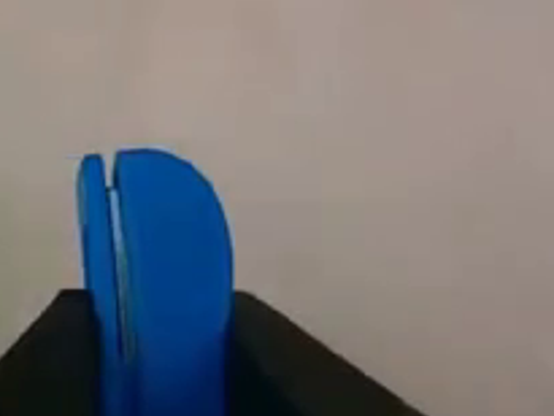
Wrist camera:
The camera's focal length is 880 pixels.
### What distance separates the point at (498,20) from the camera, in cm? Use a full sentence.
The z-distance from the camera to the point at (498,20) is 19.3 centimetres.

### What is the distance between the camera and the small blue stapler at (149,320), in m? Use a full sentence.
The small blue stapler at (149,320) has a depth from the camera of 0.093 metres.

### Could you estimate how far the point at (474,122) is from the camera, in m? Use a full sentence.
The point at (474,122) sits 0.189 metres from the camera.

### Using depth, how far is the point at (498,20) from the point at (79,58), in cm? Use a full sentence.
The actual distance between the point at (498,20) and the point at (79,58) is close to 9.0 centimetres.

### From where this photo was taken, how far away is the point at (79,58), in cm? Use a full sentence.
Measured from the camera, the point at (79,58) is 20.1 centimetres away.

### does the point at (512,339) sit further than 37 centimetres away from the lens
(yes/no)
No

